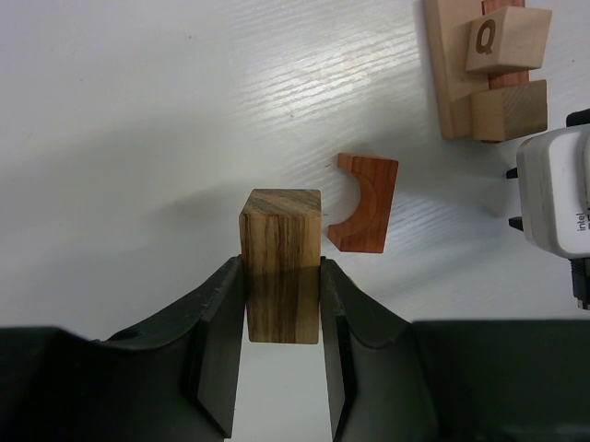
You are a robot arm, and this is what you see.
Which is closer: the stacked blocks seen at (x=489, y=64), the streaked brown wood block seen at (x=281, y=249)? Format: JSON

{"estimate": "streaked brown wood block"}

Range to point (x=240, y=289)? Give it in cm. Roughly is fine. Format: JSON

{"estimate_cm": 13}

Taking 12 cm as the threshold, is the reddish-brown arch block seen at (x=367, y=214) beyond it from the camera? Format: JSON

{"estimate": true}

